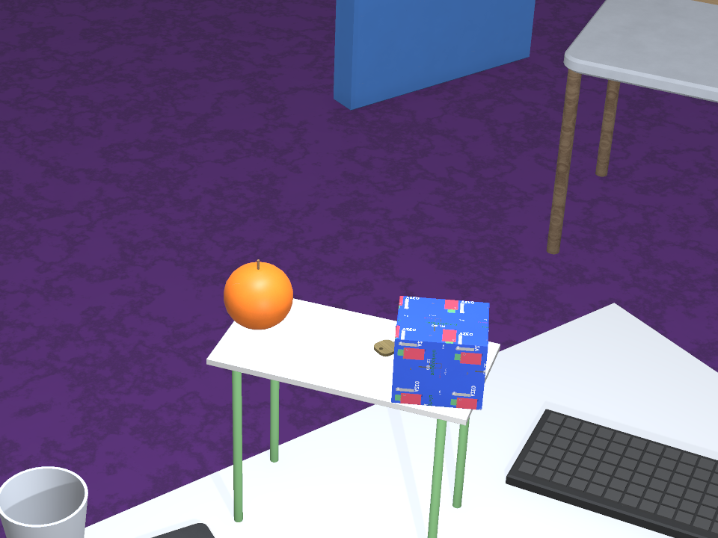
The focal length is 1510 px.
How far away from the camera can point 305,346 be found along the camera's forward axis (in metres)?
1.463

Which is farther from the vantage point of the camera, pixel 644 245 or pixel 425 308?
pixel 644 245

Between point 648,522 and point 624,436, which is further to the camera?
point 624,436

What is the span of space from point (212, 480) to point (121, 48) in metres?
2.612

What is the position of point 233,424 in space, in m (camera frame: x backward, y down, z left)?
(-1.486, 0.153, 0.123)

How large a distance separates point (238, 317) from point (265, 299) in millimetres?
33

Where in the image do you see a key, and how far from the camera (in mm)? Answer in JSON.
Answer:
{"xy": [384, 347], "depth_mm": 1460}

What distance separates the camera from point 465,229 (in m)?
3.321

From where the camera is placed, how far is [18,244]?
3.207m

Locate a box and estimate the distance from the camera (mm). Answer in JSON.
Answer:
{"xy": [440, 353], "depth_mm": 1357}

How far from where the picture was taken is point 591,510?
158.4cm

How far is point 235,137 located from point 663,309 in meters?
1.147

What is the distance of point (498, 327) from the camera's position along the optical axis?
3.010 m

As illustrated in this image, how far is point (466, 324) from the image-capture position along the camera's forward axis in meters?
1.375

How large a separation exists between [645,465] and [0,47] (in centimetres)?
282.7

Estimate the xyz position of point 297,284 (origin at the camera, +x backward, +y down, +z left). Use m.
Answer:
(-3.116, 0.032, 0.127)

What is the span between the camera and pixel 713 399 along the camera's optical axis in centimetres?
175.7

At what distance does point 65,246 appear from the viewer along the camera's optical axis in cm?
320.6

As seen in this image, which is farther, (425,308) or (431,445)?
(431,445)
